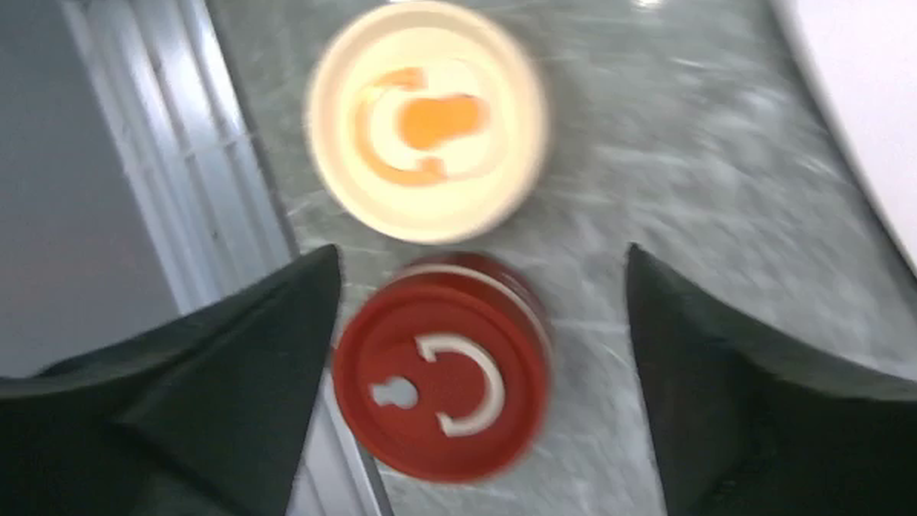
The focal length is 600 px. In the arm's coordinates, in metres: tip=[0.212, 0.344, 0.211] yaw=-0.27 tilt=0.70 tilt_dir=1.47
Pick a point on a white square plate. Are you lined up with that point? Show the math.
White square plate: at (903, 98)
Where the gripper would land if it went straight down: (534, 171)
Gap right in the picture ≈ 0.181 m
Gap up in the picture ≈ 0.032 m
Picture right, in the arm's axes = (cos(yaw), sin(yaw)) = (cos(-0.27), sin(-0.27)) = (0.964, -0.267)
Picture up, in the arm's axes = (-sin(yaw), cos(yaw)) = (0.267, 0.964)
Move = gap right · picture right + gap up · picture up = 0.181 · (0.964, -0.267) + 0.032 · (0.267, 0.964) = (0.183, -0.017) m
New position = tip + move = (0.212, 0.344) + (0.183, -0.017) = (0.395, 0.327) m
Length of the move = √(0.183² + (-0.017)²) = 0.184 m
Lined up (within 0.02 m)? 0.184 ≥ 0.02, so no
